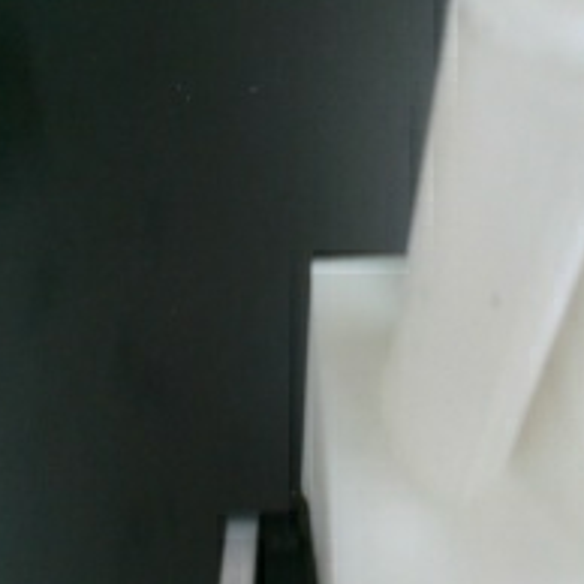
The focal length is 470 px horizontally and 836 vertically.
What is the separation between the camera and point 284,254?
0.17 metres

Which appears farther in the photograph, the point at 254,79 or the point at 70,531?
the point at 254,79

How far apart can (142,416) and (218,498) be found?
30 millimetres

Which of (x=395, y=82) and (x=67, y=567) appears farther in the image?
(x=395, y=82)

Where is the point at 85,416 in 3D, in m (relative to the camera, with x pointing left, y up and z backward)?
(0.069, -0.023, -0.159)

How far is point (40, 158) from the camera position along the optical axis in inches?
6.63

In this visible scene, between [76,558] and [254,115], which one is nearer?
[76,558]

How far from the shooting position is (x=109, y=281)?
0.17 meters

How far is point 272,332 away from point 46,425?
3.02 inches

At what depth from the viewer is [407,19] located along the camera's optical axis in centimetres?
19.0

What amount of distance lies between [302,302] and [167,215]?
0.170 ft

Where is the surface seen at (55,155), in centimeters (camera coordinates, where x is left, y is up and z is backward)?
(8.3, 2.7, -16.9)

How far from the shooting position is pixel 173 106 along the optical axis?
0.18m

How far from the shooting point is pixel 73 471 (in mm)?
157

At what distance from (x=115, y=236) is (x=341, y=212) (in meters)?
0.08

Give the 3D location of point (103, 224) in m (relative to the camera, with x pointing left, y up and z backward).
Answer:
(0.066, 0.013, -0.168)

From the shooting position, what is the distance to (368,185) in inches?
7.09

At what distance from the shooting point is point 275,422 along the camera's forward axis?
0.17 meters

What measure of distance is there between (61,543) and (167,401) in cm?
4.1

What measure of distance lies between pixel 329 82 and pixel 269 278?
5.0cm

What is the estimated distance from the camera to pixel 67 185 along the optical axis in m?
0.17
